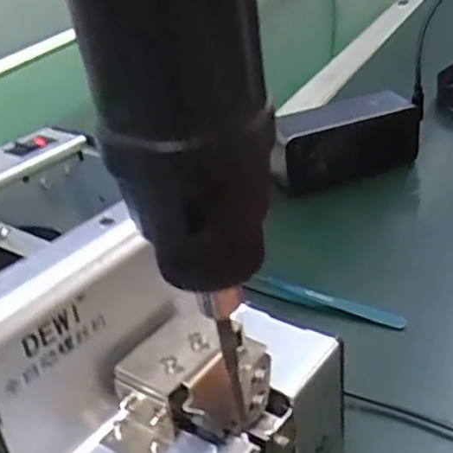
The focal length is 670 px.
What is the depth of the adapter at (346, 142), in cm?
58.0
